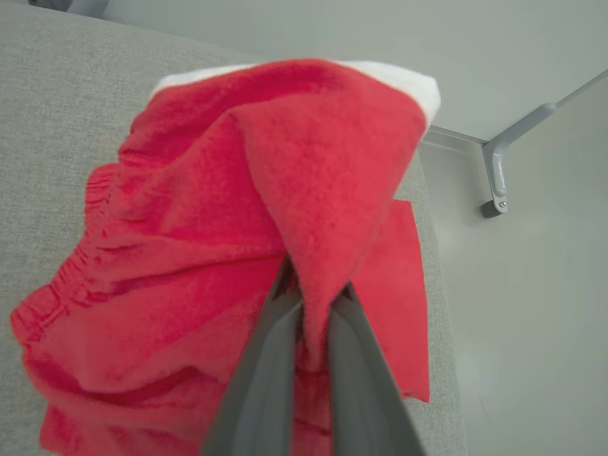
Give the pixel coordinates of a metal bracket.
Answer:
(498,164)

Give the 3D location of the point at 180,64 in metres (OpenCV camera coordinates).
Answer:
(-0.100, -0.132, 0.247)

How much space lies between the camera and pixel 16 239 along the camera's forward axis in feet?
0.546

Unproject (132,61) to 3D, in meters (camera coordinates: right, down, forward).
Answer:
(-0.131, -0.127, 0.232)

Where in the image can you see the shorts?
(197,240)

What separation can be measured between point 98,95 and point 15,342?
16.3 cm

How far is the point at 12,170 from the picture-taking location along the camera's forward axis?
176mm

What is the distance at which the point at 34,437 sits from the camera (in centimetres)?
14.4

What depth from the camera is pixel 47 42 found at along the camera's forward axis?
21.1 centimetres

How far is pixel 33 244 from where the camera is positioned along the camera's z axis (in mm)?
169

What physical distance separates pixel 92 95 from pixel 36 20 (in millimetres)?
79

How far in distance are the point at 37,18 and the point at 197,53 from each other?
0.116 metres

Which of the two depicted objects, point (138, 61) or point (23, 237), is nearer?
point (23, 237)

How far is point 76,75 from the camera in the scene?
0.211m

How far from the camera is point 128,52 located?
23.4cm

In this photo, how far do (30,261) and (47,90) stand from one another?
117mm

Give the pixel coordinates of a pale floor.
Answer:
(577, 316)

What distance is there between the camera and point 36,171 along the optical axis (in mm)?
181
